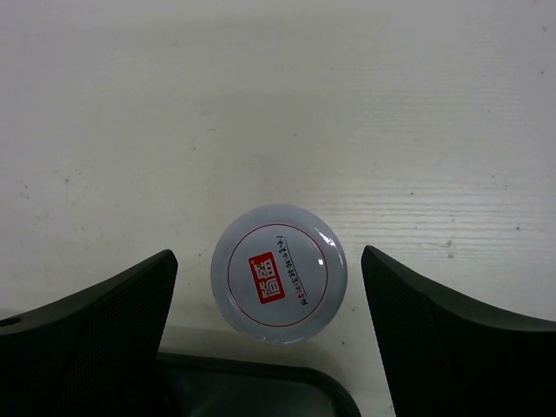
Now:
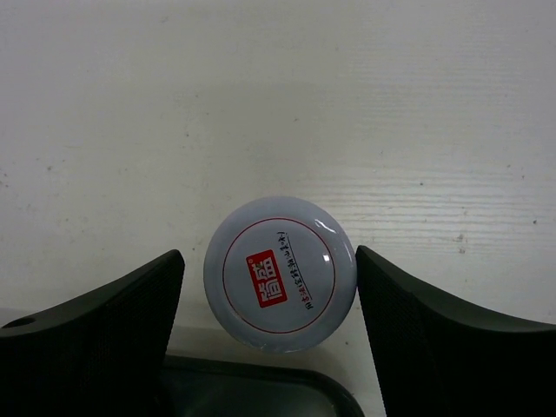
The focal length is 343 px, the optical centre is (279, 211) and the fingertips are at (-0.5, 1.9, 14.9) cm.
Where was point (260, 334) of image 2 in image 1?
[260, 328]
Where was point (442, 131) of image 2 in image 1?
[431, 144]
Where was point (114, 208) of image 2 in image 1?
[126, 217]
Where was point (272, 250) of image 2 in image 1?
[272, 252]
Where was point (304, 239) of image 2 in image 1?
[301, 243]
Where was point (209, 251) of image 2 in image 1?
[215, 255]
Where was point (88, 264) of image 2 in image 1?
[101, 269]
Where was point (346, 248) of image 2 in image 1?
[338, 252]
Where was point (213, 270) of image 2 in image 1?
[219, 271]
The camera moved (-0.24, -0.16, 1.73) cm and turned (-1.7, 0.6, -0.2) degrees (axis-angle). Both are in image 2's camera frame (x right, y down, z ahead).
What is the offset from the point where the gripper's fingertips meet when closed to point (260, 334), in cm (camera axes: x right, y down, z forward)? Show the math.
Match in image 1: (260, 328)
Lens distortion: small
With the camera's turn undone = (260, 328) rotated by (1.7, -0.6, 0.2) degrees = (256, 317)
Disparity in y = 317 − 334 = -17 px
Pixels from centre = 317 − 211 = 106 px
Depth = (focal length × move down − pixels from centre × move ahead) ÷ disparity = (343 × (-0.16) − 106 × 1.73) ÷ (-17) = (-54.88 − 183.38) ÷ (-17) = -238.26 ÷ (-17) = 14.0 cm
Right of the camera = (x − centre x) × depth ÷ focal length = (260 − 279) × 14.0 ÷ 343 = -0.8 cm
Down from the camera = (y − centre y) × depth ÷ focal length = (334 − 211) × 14.0 ÷ 343 = 5.0 cm
From the fingertips = (right, down, depth) − fingertips = (-0.8, 5.0, 14.0) − (-0.5, 1.9, 14.9) = (-0.3, 3.1, -0.9) cm
Between the fingers? maybe
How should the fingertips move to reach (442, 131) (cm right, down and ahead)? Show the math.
Match in image 1: (431, 144)
Lens distortion: small, but the parallax is too slight for a reliable depth
Depth by eye ≈ 22.1 cm
Right of the camera = (x − centre x) × depth ÷ focal length = (442 − 279) × 22.1 ÷ 343 = 10.5 cm
Down from the camera = (y − centre y) × depth ÷ focal length = (131 − 211) × 22.1 ÷ 343 = -5.2 cm
From the fingertips = (right, down, depth) − fingertips = (10.5, -5.2, 22.1) − (-0.5, 1.9, 14.9) = (11.0, -7.1, 7.2) cm
Between the fingers? no
